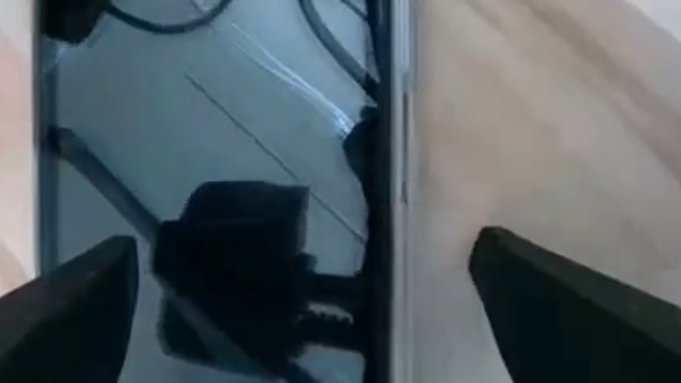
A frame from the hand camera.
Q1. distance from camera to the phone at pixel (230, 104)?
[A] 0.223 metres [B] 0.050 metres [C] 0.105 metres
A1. C

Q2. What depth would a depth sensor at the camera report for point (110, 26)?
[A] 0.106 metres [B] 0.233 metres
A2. A

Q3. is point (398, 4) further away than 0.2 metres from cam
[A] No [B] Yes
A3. A

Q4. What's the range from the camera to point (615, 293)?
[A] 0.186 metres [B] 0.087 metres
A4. B

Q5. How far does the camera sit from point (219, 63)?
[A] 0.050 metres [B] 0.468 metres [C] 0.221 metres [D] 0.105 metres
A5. D

